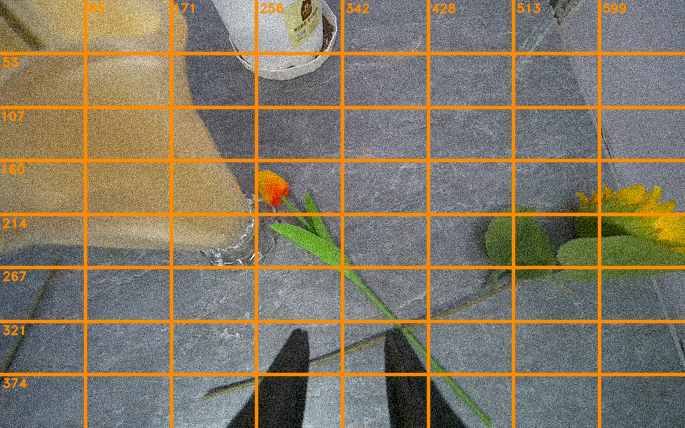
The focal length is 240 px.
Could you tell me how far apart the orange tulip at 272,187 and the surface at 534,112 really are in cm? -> 36.5 centimetres
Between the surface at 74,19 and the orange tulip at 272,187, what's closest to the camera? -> The surface at 74,19
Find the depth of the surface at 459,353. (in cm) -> 23.9 centimetres
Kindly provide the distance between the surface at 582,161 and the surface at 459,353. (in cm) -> 27.7 centimetres
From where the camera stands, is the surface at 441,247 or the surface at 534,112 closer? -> The surface at 441,247
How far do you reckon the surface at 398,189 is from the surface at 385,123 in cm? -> 9.5 centimetres
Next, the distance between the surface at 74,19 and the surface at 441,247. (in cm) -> 31.5 centimetres
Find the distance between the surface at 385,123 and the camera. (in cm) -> 33.2 centimetres
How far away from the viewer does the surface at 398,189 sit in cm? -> 29.8 centimetres
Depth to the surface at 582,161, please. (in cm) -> 30.6 centimetres
